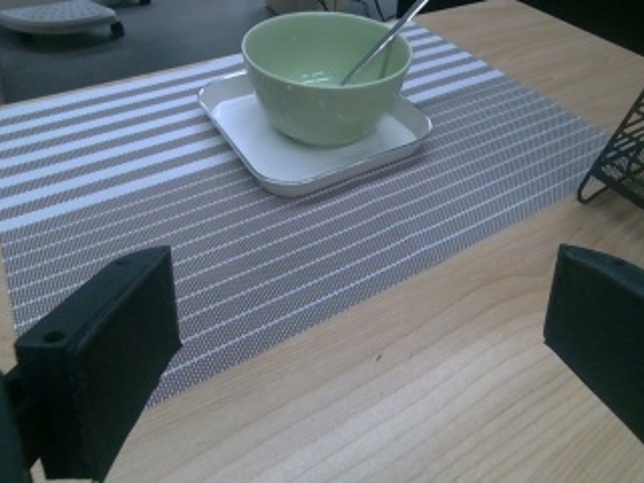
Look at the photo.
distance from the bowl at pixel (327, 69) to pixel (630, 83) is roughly 31.6cm
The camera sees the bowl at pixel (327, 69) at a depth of 36.4cm.
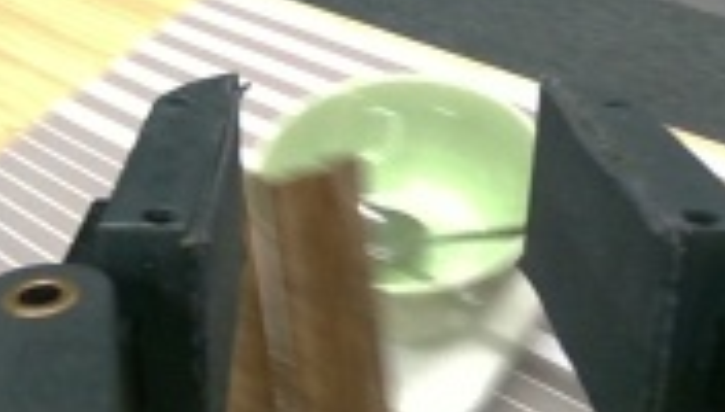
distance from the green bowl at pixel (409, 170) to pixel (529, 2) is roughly 120.0cm
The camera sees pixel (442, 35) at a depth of 149.8cm.
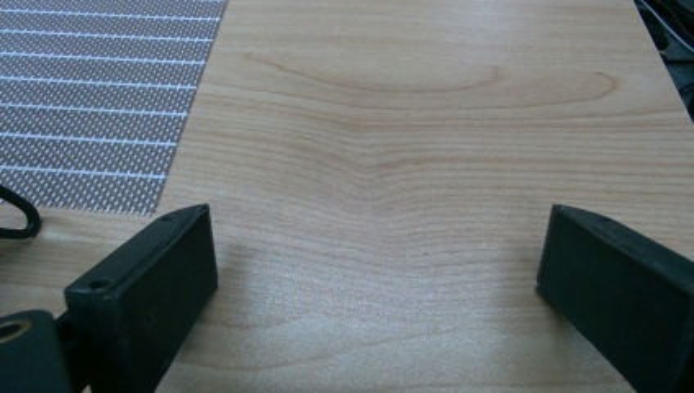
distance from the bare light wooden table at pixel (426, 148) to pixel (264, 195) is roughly 5.5cm
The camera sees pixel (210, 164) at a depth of 11.5cm.
